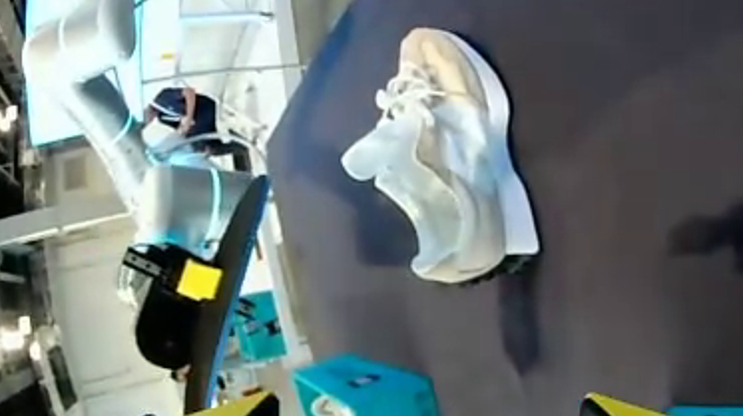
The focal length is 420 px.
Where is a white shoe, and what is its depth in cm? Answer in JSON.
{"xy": [437, 152], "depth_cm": 37.4}
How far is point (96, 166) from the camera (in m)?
5.151
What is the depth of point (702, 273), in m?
0.279
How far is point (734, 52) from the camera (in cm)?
22.2
